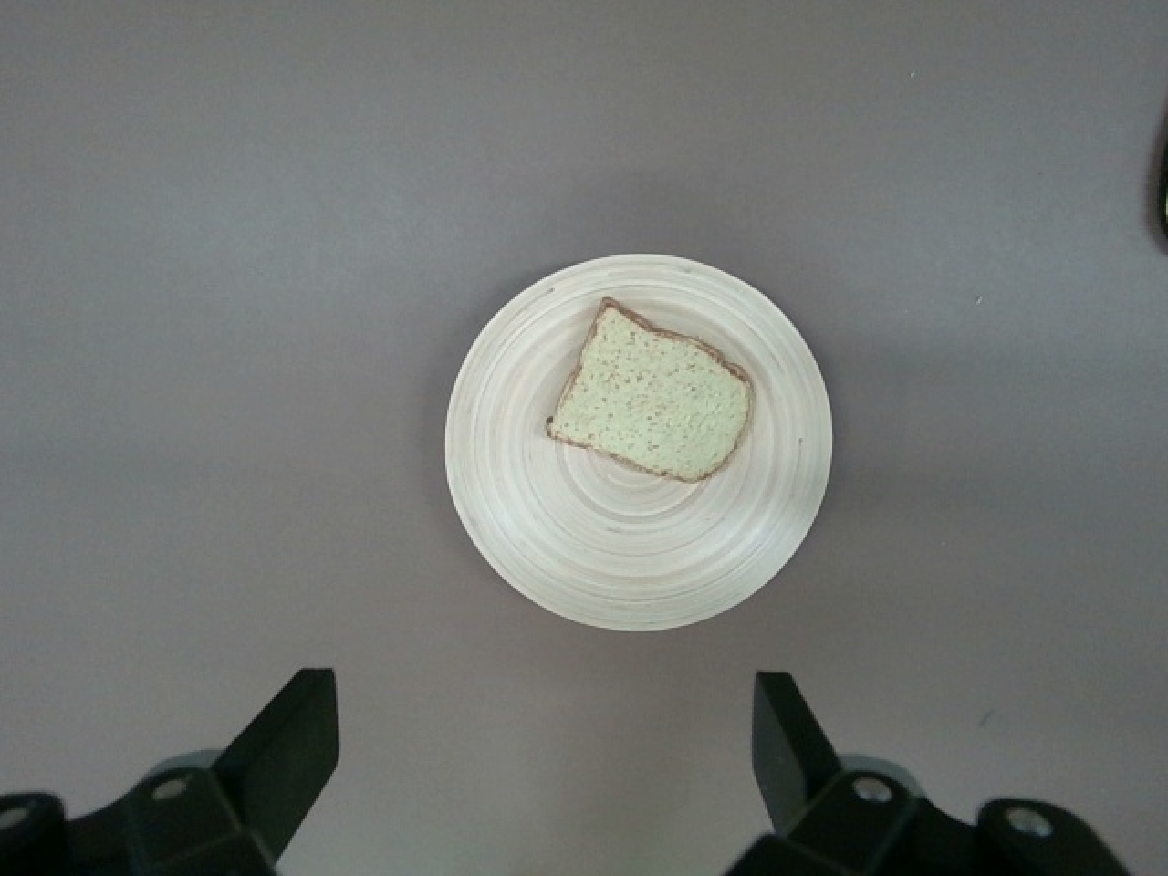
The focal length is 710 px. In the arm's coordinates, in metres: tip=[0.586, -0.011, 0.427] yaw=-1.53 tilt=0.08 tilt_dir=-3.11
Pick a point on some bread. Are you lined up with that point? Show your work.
Bread: at (652, 395)
Where the gripper would land: (577, 437)
Offset right in the image: about 0.059 m
Offset up in the image: about 0.033 m
Image right, in the arm's axes = (cos(yaw), sin(yaw)) = (cos(-1.53), sin(-1.53)) = (0.041, -0.999)
Image up, in the arm's axes = (-sin(yaw), cos(yaw)) = (0.999, 0.041)
Move = offset right * image right + offset up * image up = 0.059 * (0.041, -0.999) + 0.033 * (0.999, 0.041) = (0.035, -0.058) m
Goal = tip + move = (0.586, -0.011) + (0.035, -0.058) = (0.621, -0.069) m
Distance to move = sqrt(0.035^2 + (-0.058)^2) = 0.068 m
Lined up (within 0.02 m)? 0.068 >= 0.02, so no
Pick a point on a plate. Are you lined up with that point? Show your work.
Plate: at (603, 550)
Where the gripper would land: (577, 437)
Offset right in the image: about 0.019 m
Offset up in the image: about -0.099 m
Image right, in the arm's axes = (cos(yaw), sin(yaw)) = (cos(-1.53), sin(-1.53)) = (0.041, -0.999)
Image up, in the arm's axes = (-sin(yaw), cos(yaw)) = (0.999, 0.041)
Move = offset right * image right + offset up * image up = 0.019 * (0.041, -0.999) + (-0.099) * (0.999, 0.041) = (-0.098, -0.023) m
Goal = tip + move = (0.586, -0.011) + (-0.098, -0.023) = (0.488, -0.034) m
Distance to move = sqrt((-0.098)^2 + (-0.023)^2) = 0.101 m
Lined up (within 0.02 m)? 0.101 >= 0.02, so no
